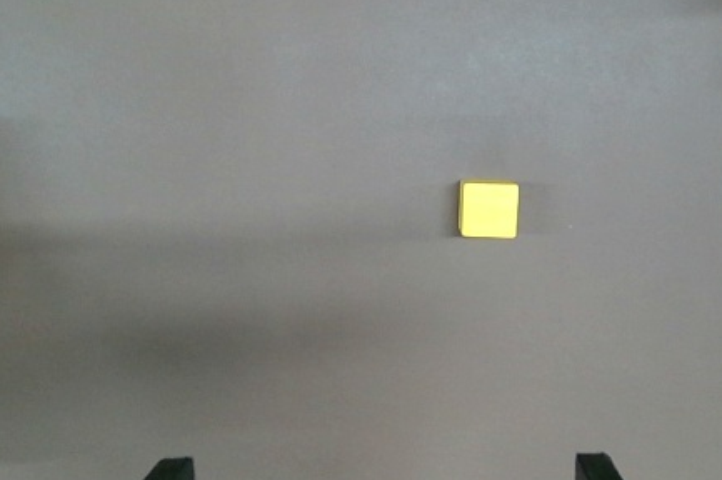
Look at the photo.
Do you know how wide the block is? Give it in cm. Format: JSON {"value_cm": 5.5}
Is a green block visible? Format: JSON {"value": false}
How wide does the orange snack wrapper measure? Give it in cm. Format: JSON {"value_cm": null}
